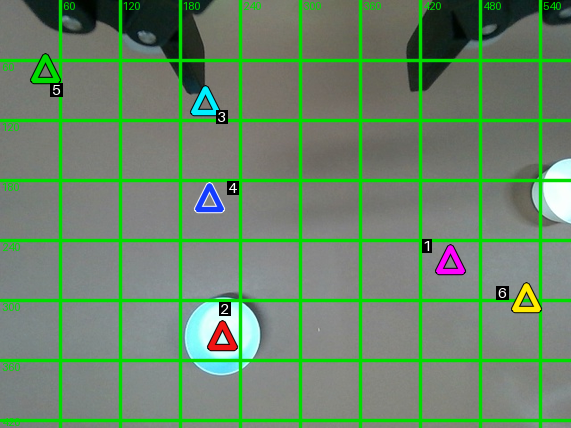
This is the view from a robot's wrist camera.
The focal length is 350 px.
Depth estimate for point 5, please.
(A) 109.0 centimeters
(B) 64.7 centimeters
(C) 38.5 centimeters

(B)

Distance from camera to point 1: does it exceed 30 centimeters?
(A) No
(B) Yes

(B)

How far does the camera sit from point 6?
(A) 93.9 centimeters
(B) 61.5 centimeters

(B)

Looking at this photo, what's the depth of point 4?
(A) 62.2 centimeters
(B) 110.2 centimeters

(A)

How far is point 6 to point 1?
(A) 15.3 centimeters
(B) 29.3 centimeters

(A)

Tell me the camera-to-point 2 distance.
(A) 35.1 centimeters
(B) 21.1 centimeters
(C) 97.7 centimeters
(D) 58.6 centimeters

(D)

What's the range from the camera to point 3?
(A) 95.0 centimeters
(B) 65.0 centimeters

(B)

